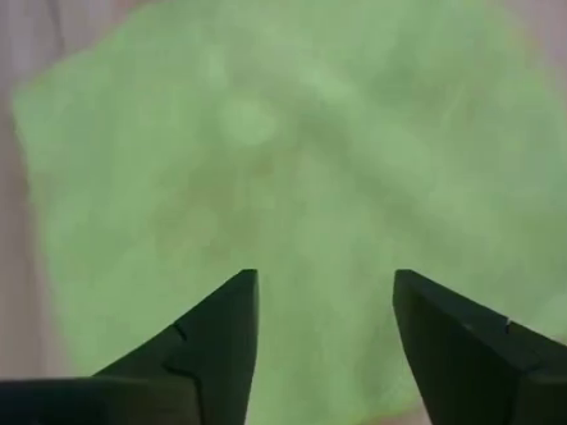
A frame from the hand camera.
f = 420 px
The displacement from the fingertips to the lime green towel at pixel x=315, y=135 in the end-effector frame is 1 mm left, 17 mm up and 133 mm forward.
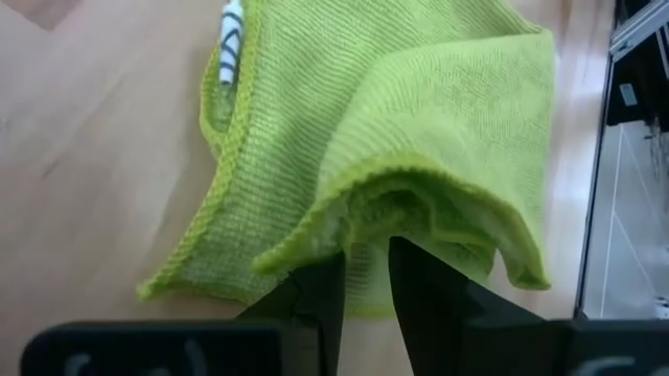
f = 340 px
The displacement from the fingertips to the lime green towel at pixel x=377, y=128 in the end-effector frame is 0 mm right, 41 mm up and 10 mm back.
